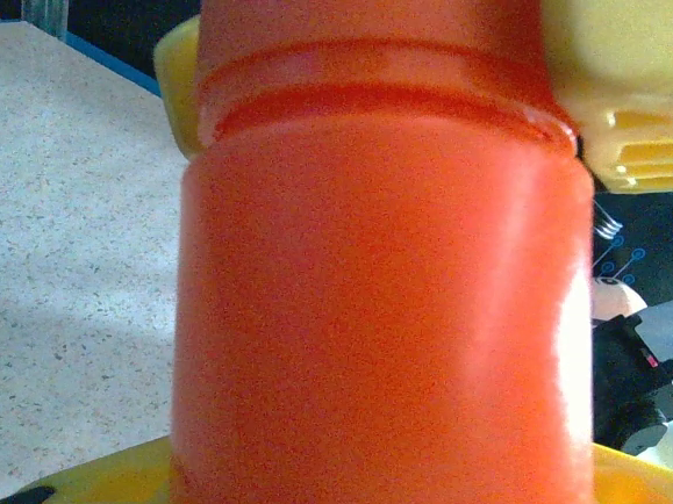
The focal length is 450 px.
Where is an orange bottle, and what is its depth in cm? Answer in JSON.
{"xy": [381, 380], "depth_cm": 4.3}
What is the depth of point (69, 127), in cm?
47.1
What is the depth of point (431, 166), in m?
0.043
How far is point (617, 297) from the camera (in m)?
0.570
